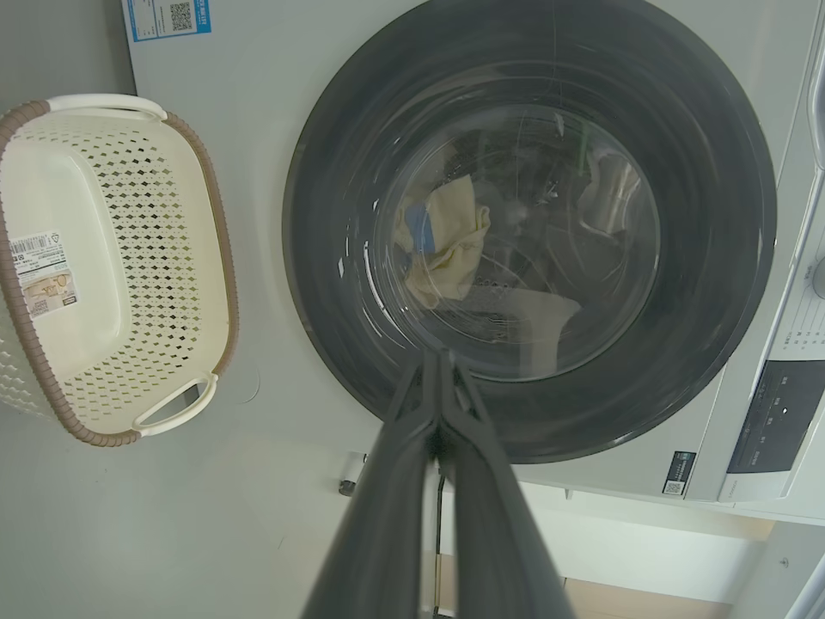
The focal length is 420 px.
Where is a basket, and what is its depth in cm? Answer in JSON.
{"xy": [66, 199], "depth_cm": 43.6}
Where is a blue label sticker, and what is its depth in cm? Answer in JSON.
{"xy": [149, 27], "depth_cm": 44.9}
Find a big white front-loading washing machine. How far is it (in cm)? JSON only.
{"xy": [665, 143], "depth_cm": 39.4}
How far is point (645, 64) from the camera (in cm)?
36.2
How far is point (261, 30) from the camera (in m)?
0.43
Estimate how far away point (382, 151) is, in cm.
43.6
